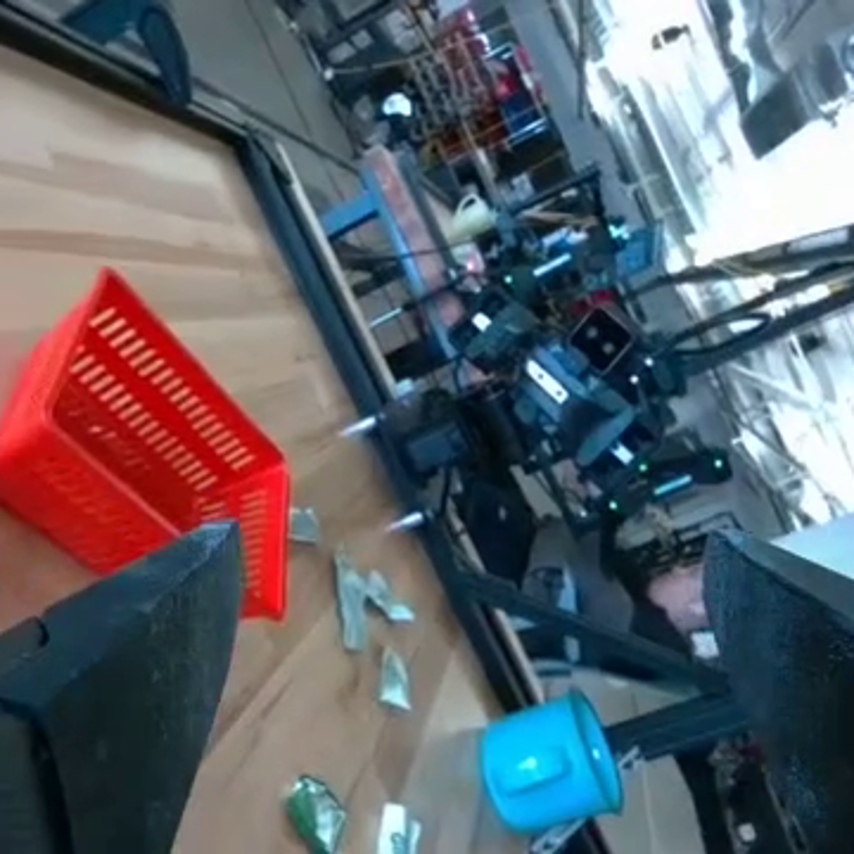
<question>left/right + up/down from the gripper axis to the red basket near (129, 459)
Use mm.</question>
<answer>162 mm left and 95 mm down</answer>
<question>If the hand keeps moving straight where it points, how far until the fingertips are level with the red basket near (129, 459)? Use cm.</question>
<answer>~28.0 cm</answer>
